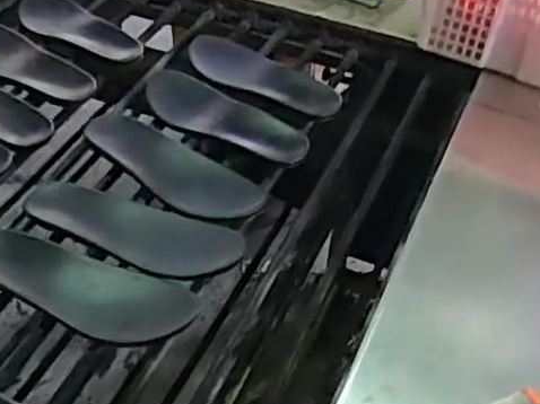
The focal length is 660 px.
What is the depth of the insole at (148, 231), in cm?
78.4
